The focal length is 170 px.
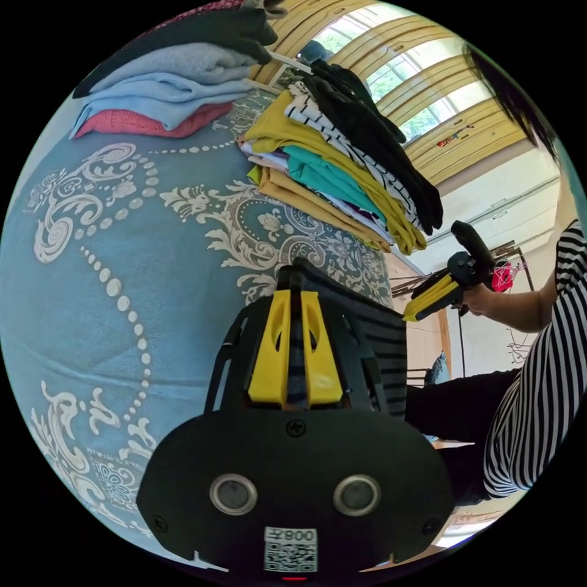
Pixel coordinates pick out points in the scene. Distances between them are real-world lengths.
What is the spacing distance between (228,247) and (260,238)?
52 millimetres

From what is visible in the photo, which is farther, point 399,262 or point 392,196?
point 399,262

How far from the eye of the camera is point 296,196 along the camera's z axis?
0.284 metres

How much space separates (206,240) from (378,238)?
37.0 cm

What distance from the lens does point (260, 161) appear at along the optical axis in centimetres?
24.7

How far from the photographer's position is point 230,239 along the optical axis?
21.4 cm

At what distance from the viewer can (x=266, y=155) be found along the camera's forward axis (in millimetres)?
233

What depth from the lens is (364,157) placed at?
0.637ft

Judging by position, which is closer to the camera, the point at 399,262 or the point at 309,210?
the point at 309,210

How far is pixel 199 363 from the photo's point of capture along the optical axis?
0.526 ft

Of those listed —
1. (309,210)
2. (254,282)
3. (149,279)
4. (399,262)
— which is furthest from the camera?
(399,262)

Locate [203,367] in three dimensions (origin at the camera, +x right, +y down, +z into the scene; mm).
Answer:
(-100, 74, 162)

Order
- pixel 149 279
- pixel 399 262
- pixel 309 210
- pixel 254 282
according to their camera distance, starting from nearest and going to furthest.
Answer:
pixel 149 279 < pixel 254 282 < pixel 309 210 < pixel 399 262

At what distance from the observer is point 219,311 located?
18.6cm

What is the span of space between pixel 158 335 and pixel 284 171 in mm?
312

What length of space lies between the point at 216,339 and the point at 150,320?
0.078 meters

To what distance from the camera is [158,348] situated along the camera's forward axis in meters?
0.140

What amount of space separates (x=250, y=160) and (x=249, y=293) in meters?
0.247

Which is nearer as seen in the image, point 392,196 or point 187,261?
point 187,261

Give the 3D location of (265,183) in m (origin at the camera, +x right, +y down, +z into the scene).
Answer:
(-0.055, -0.200, 0.258)

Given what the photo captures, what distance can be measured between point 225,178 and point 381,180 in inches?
10.19

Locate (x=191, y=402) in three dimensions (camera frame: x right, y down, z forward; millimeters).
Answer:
(-112, 110, 143)

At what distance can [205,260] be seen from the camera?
0.190 m
